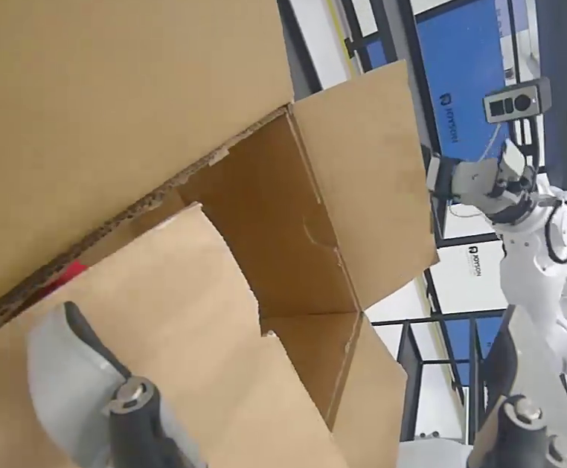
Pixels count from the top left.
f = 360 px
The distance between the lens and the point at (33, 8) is 127 millimetres.
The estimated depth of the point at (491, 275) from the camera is 3166 millimetres.
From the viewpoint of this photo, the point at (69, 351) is 85 millimetres away.
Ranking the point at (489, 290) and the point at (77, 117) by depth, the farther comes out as the point at (489, 290).
